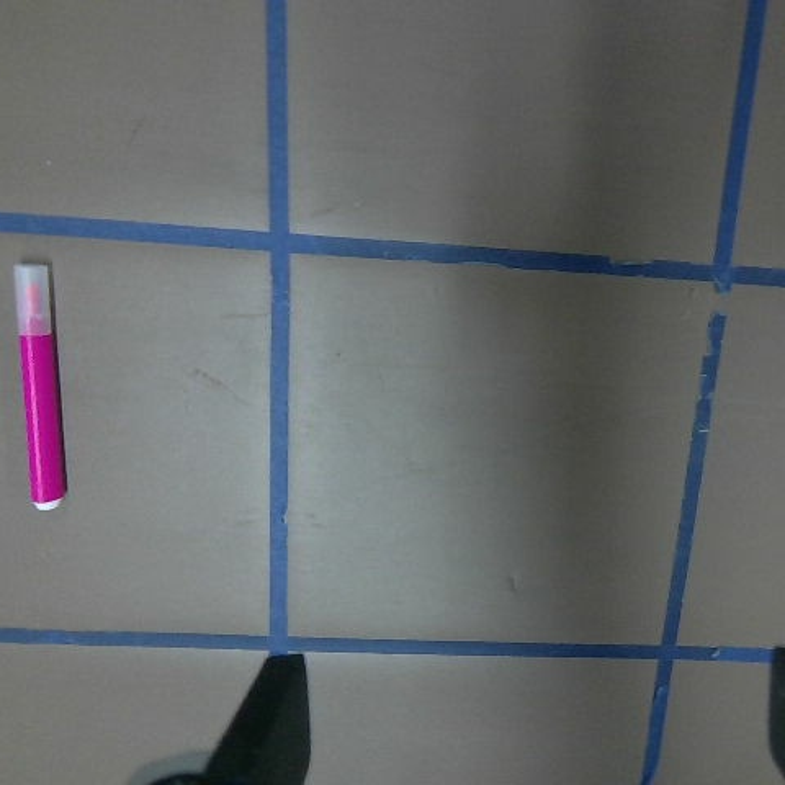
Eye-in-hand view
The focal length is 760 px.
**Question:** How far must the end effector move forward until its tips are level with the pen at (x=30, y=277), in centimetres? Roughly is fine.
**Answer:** 24 centimetres

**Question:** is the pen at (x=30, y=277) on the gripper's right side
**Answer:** no

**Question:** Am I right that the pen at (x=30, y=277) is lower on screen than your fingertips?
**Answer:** no

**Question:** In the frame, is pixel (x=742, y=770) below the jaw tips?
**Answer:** yes

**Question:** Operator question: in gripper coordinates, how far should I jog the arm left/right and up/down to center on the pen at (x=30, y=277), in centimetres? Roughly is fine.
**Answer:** 24 centimetres left, 9 centimetres up

